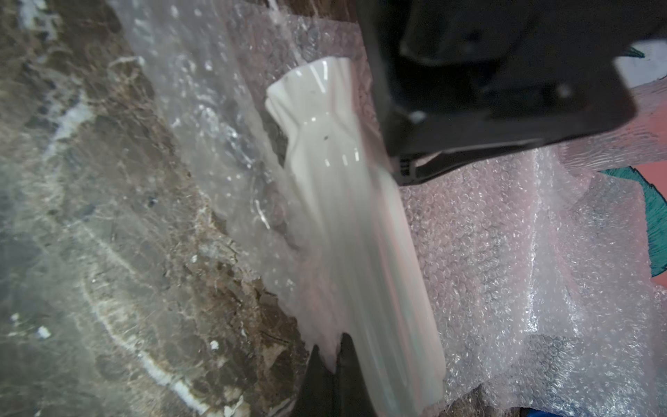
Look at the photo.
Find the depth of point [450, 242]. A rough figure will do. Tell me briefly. The image puts point [450, 242] at a depth of 220 mm.
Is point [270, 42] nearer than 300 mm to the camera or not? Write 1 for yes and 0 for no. 1
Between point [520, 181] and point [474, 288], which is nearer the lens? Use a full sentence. Checking point [474, 288] against point [520, 181], the one with less depth is point [474, 288].
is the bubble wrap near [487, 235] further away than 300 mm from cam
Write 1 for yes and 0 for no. 0
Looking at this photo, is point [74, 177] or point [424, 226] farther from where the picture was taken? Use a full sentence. Out of point [74, 177] and point [424, 226], the one further from the camera is point [424, 226].
